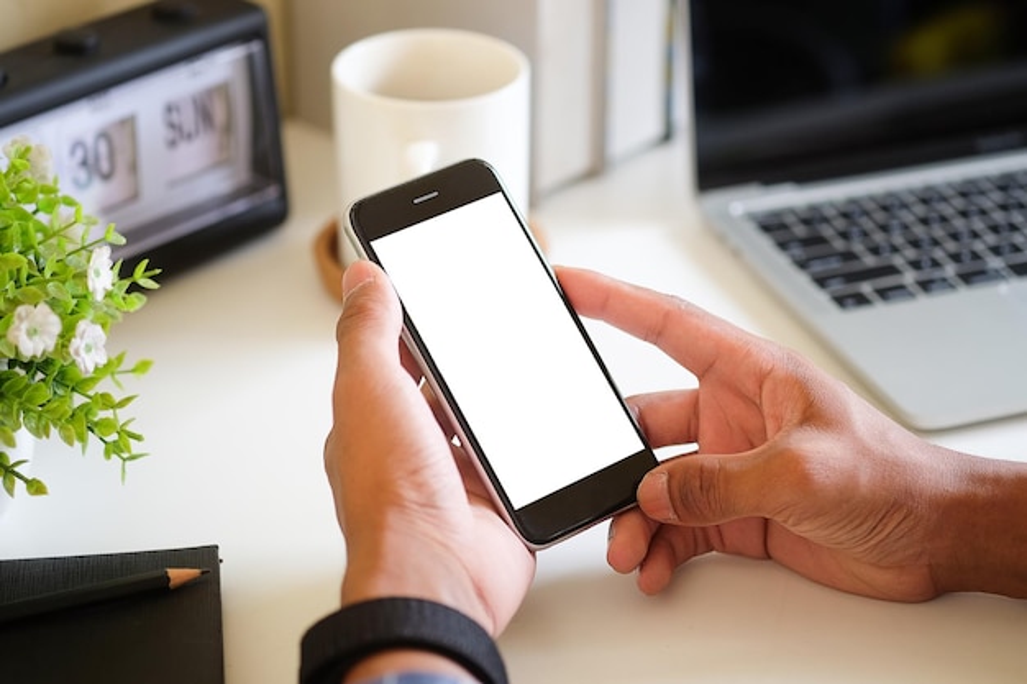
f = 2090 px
Question: Is the camera more than 500 mm away from the smartphone at (506, 350)? (yes/no)
Answer: yes

Question: Is the camera more than 500 mm away from the white ceramic mug at (429, 110)? (yes/no)
Answer: yes

Question: Is the camera more than 400 mm away from pixel (771, 218)? (yes/no)
Answer: yes

Question: Is the camera more than 550 mm away from pixel (789, 196)? (yes/no)
Answer: yes

Question: Is the camera more than 1100 mm away from pixel (935, 465)? (yes/no)
Answer: no

Question: Is the camera more than 580 mm away from pixel (875, 168)? (yes/no)
Answer: yes

Question: How much distance lies between the white ceramic mug at (429, 110) and pixel (935, 465), point to point?
Answer: 245 mm

